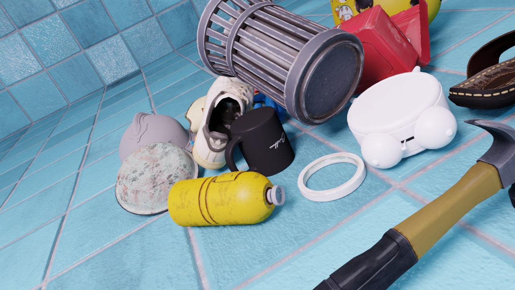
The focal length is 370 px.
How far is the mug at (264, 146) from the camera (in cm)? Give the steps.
Edges: (224, 153), (294, 153)
True span ≈ 11.1 cm
Span in the image = 294 - 224 = 70 px
Depth = focal length × true span / span in the image = 370 × 11.1 / 70 = 58.7 cm
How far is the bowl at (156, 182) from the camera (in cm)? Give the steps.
Edges: (117, 176), (197, 176)
True span ≈ 14.5 cm
Span in the image = 197 - 117 = 80 px
Depth = focal length × true span / span in the image = 370 × 14.5 / 80 = 67.1 cm
